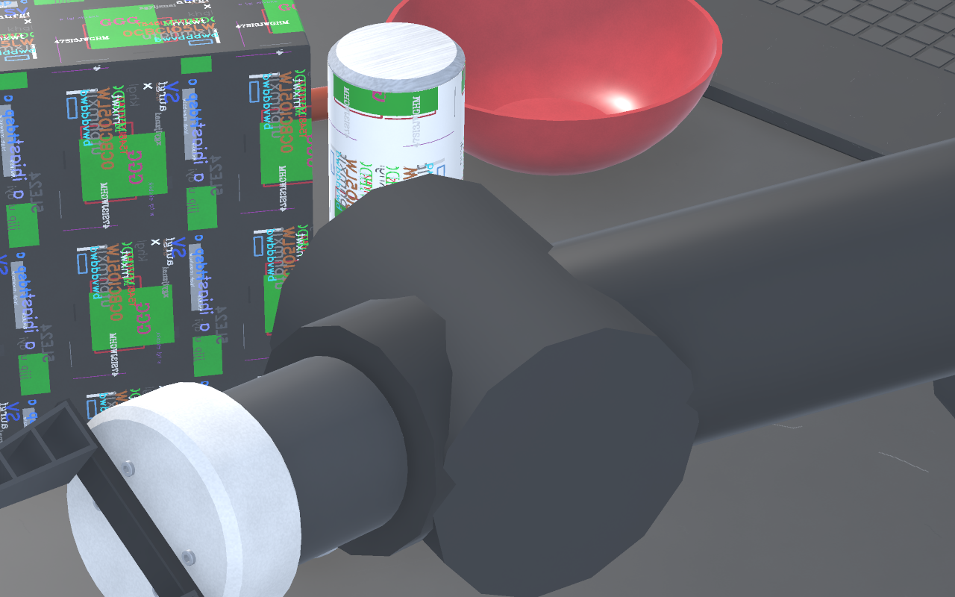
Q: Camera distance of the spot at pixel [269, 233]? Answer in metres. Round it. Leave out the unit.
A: 1.3
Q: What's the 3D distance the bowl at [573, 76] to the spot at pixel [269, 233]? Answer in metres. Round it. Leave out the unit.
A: 0.4
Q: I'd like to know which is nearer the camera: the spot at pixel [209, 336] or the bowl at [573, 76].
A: spot at pixel [209, 336]
